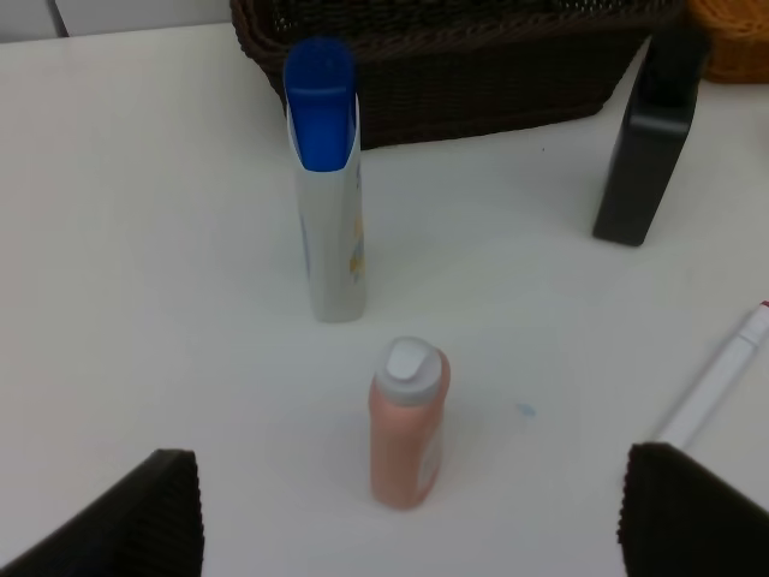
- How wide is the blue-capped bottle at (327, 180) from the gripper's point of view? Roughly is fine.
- 32 millimetres.
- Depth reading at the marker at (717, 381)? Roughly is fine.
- 426 millimetres.
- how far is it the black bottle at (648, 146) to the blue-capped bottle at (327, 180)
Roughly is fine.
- 191 millimetres.
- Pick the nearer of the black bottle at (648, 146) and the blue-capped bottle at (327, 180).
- The blue-capped bottle.
